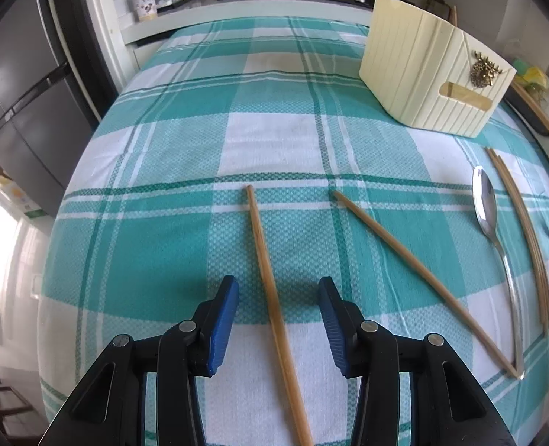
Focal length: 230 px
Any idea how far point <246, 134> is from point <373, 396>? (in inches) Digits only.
7.2

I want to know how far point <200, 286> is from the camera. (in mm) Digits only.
121

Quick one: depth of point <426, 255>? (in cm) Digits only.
12.9

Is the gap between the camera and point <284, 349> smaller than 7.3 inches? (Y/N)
Y

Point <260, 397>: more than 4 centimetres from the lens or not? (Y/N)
Y

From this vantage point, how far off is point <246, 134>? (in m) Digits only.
0.175

